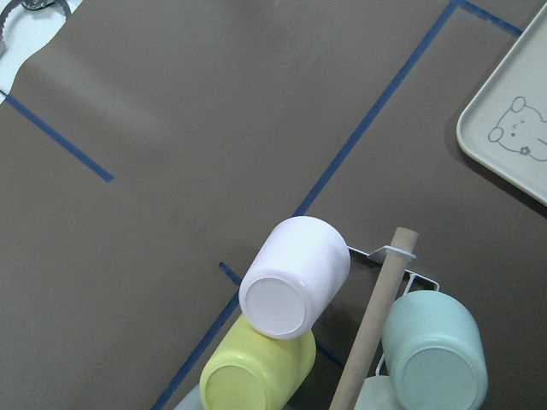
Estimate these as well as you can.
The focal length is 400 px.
pixel (416,74) distance from viewpoint (cm) = 44.5
distance camera to pixel (397,286) (cm) = 24.6
depth of pixel (50,221) (cm) = 47.7
estimated 3D distance, pixel (334,115) to pixel (504,133) (cm) = 17.9
